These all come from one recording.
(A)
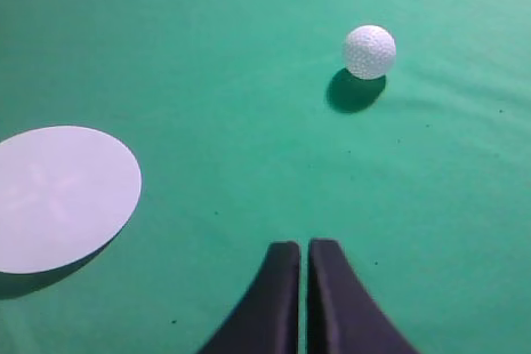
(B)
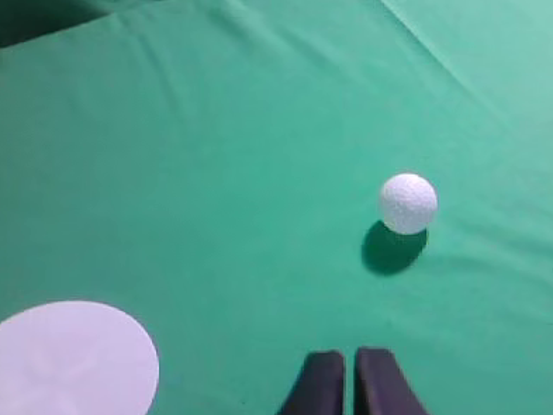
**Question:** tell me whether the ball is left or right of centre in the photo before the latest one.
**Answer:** right

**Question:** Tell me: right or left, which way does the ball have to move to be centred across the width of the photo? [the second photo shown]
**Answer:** left

